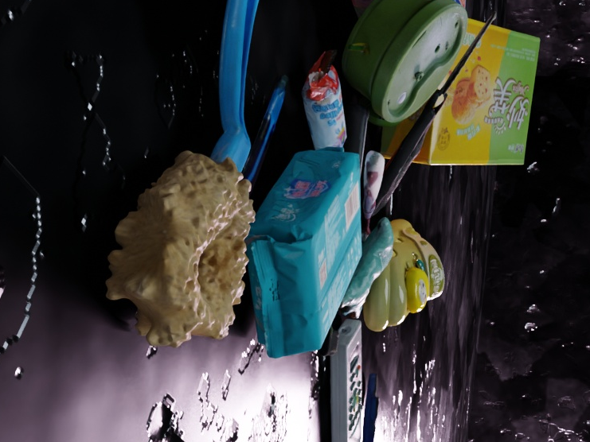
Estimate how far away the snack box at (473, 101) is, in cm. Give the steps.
Edges: (382, 131), (528, 130)
Actual size parallel to the image plane: about 16.6 cm
Size in the image = sqrt((528 - 382)^2 + (131 - 130)^2) = 146 px
Focal length: about 730 px
Depth = focal length * actual size / size in the image = 730 * 16.6 / 146 = 83.0 cm
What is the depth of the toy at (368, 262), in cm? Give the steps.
Edges: (389, 219), (354, 316)
Actual size parallel to the image plane: about 9.7 cm
Size in the image = sqrt((389 - 354)^2 + (316 - 219)^2) = 103 px
Depth = focal length * actual size / size in the image = 730 * 9.7 / 103 = 68.7 cm
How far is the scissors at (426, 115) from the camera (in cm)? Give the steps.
Edges: (493, 14), (370, 214)
Actual size parallel to the image plane: about 22.2 cm
Size in the image = sqrt((493 - 370)^2 + (214 - 14)^2) = 235 px
Depth = focal length * actual size / size in the image = 730 * 22.2 / 235 = 69.0 cm
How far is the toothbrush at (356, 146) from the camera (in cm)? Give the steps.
Edges: (360, 95), (333, 351)
Actual size parallel to the image plane: about 21.7 cm
Size in the image = sqrt((360 - 333)^2 + (351 - 95)^2) = 257 px
Depth = focal length * actual size / size in the image = 730 * 21.7 / 257 = 61.6 cm
